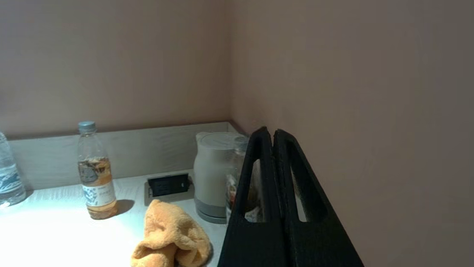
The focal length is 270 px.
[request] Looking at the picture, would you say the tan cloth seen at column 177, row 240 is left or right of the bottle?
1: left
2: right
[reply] 2
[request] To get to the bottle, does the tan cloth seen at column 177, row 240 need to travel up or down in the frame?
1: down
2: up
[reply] 2
